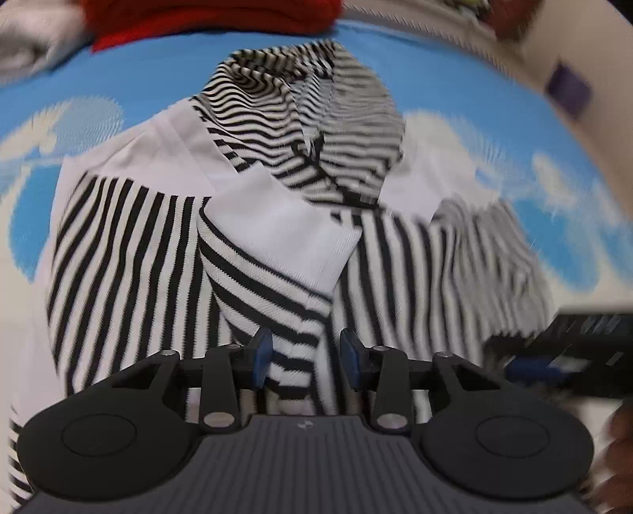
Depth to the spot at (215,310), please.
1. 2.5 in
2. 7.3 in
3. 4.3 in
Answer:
2.
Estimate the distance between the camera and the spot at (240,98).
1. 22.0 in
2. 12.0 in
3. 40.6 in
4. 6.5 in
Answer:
2.
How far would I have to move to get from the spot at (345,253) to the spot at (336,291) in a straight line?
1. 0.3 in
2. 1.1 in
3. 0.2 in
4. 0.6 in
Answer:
2.
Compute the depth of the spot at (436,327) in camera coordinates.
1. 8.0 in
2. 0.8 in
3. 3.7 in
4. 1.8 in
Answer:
1.
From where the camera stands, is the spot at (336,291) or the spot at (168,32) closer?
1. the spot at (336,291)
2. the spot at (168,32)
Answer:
1.
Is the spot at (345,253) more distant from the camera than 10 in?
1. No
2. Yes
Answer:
1.
